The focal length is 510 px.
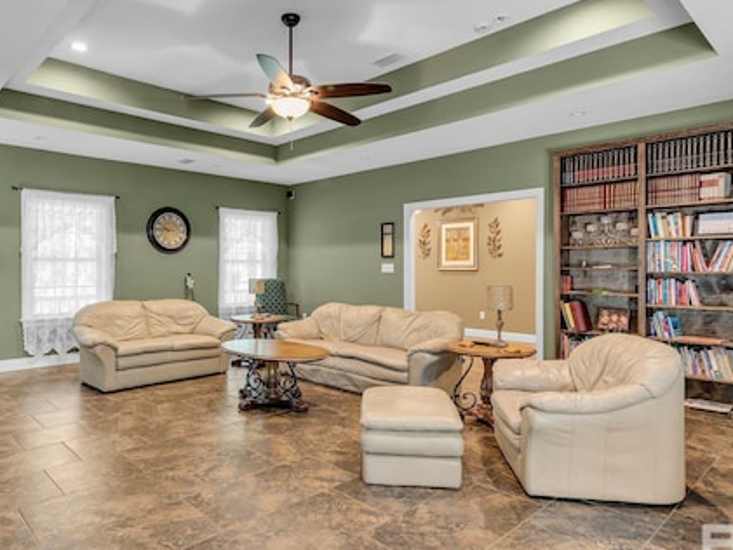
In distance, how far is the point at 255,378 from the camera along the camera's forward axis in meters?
5.07

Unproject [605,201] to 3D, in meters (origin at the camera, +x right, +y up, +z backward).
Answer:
(2.31, 0.73, -5.27)

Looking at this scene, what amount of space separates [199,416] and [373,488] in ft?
6.09

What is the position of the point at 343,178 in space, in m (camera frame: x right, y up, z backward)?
(-0.37, 1.46, -7.72)

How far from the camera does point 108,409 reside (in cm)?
427

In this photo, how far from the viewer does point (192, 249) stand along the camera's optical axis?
7.26 m

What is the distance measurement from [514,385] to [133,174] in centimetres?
546

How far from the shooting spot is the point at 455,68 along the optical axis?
449 centimetres

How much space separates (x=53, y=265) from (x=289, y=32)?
13.7ft

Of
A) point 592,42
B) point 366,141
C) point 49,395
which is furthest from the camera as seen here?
point 366,141

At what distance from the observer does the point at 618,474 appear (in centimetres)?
287

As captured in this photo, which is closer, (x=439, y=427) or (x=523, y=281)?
(x=439, y=427)

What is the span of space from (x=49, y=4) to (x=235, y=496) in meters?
2.95

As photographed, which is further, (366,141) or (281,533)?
(366,141)

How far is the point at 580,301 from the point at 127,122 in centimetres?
516

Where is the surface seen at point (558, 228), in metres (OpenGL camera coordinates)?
(1.94, 0.48, -5.49)

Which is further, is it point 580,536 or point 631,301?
point 631,301

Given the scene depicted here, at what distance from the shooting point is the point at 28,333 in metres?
5.71

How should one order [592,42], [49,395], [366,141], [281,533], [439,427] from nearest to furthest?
[281,533]
[439,427]
[592,42]
[49,395]
[366,141]

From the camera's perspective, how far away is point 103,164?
248 inches

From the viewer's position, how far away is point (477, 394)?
17.1ft

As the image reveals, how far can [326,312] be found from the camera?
608 centimetres

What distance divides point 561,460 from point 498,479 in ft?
1.42
